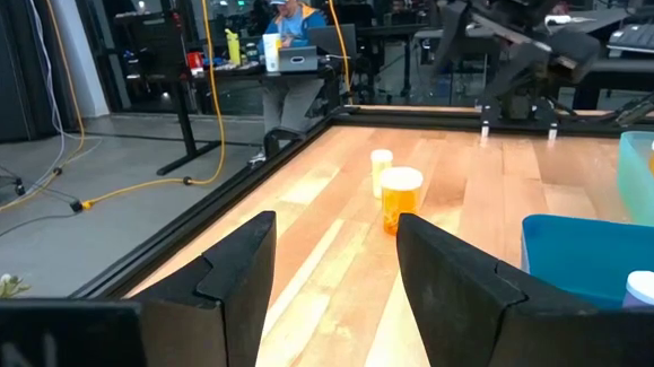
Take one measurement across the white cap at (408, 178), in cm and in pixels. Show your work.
Actual span: about 4.3 cm
Edge pixels: (381, 178), (423, 178)
Span in pixels = 423 - 381 = 42 px
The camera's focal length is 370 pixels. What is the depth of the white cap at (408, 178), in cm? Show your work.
Depth = focal length * actual span / span in pixels = 370 * 4.3 / 42 = 37.9 cm
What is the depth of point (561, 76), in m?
0.37
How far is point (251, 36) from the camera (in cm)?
248.3
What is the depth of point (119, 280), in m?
0.34
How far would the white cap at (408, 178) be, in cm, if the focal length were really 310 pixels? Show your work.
Depth = focal length * actual span / span in pixels = 310 * 4.3 / 42 = 31.7 cm
